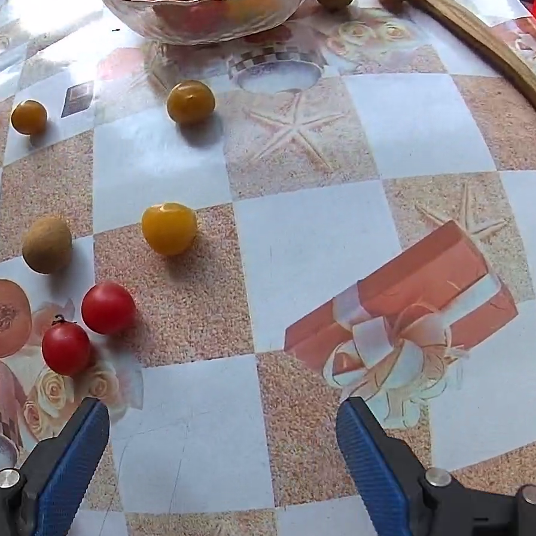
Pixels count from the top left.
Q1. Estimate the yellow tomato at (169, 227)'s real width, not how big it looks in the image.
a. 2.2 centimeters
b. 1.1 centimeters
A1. a

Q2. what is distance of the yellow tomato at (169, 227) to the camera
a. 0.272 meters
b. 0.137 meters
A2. b

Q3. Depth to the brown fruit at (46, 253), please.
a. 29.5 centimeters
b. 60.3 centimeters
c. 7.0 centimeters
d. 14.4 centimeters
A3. d

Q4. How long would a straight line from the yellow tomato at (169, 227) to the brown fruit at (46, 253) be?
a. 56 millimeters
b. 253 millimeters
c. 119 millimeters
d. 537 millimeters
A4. a

